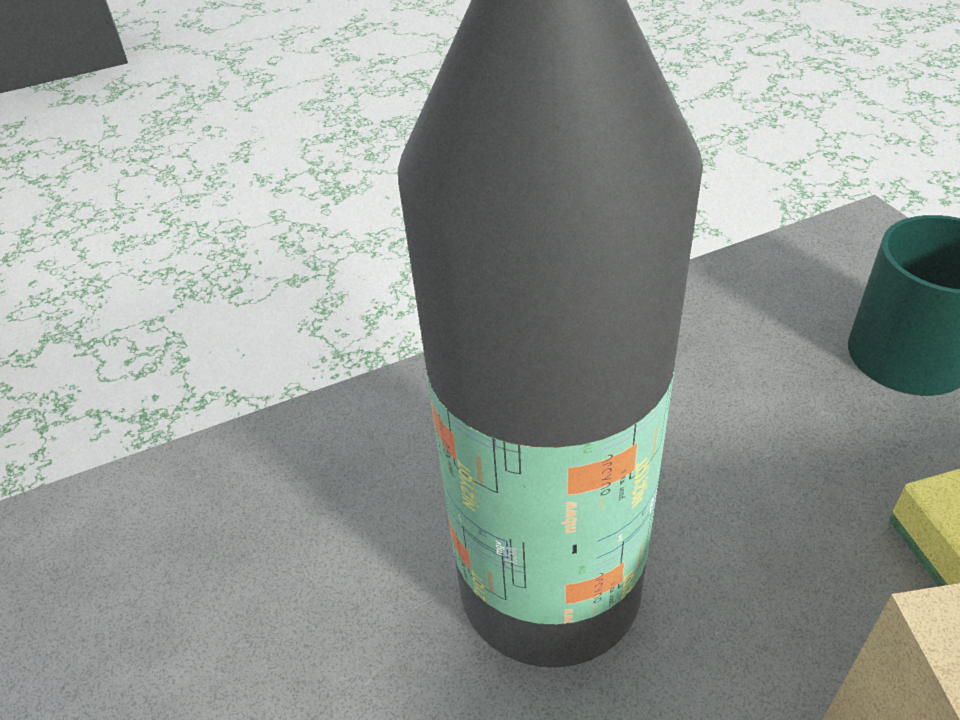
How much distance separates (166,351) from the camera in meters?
1.68

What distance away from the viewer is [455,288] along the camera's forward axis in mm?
234

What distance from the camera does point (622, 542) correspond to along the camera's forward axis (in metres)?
0.32

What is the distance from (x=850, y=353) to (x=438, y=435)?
307 mm

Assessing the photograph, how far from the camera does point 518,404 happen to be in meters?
0.26

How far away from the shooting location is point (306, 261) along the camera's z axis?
1860 mm

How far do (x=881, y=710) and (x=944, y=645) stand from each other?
4.4cm

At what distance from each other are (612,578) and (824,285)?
305 millimetres

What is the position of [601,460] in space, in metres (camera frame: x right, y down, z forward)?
(0.040, 0.033, 0.276)

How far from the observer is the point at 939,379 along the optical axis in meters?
0.47

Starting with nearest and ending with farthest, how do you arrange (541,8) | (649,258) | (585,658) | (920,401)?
(541,8) < (649,258) < (585,658) < (920,401)

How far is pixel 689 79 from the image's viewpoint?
234.6 cm

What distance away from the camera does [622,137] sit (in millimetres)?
209

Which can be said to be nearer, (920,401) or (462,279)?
(462,279)

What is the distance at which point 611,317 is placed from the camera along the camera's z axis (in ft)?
0.76

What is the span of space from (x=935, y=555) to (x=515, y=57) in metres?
0.32

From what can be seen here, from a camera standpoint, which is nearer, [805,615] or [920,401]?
[805,615]

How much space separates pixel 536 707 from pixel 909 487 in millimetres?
203

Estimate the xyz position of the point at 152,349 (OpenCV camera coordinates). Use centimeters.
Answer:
(-65.6, -2.1, 168.5)

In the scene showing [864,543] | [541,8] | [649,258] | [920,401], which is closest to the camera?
[541,8]

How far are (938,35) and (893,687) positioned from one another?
2.69 metres

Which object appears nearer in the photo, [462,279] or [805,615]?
[462,279]

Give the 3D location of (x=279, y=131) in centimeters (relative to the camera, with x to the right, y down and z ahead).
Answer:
(-54.4, -61.9, 227.9)
